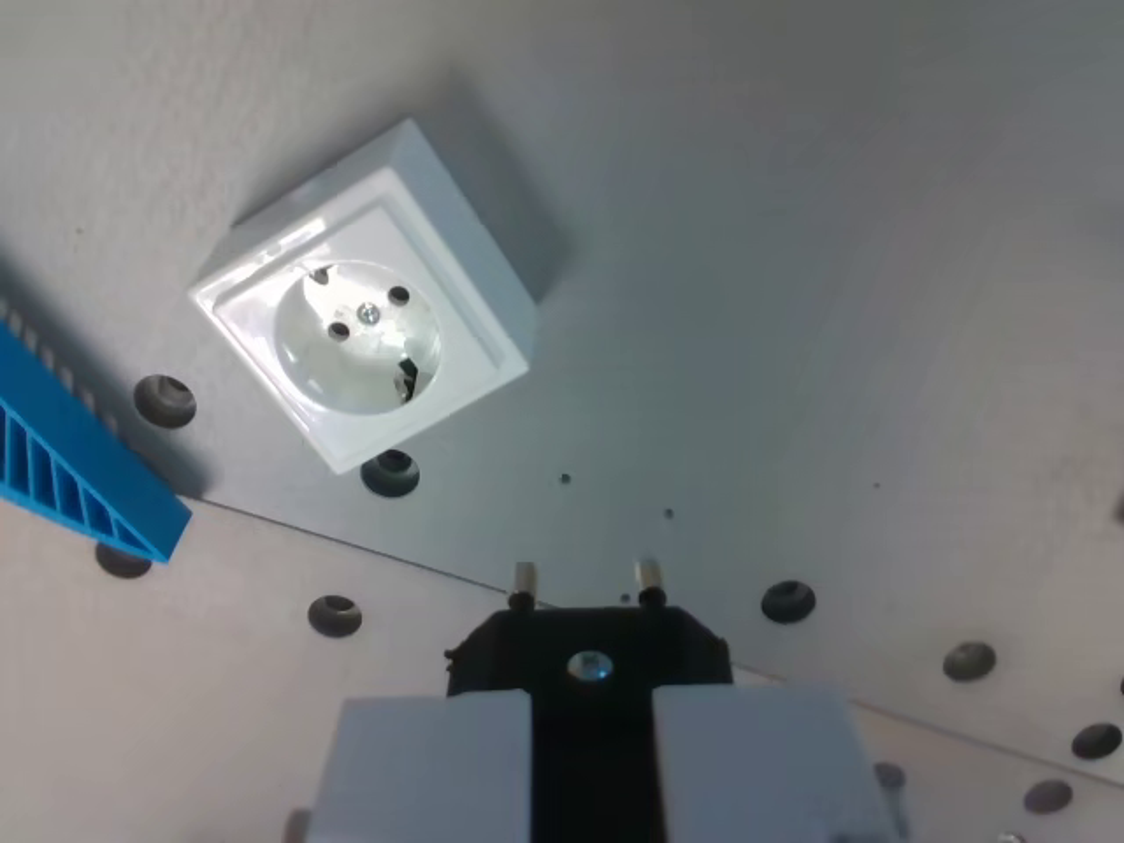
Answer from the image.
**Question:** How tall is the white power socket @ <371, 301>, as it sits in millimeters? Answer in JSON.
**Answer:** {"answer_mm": 50}

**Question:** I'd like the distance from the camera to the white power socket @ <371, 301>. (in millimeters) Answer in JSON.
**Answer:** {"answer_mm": 274}

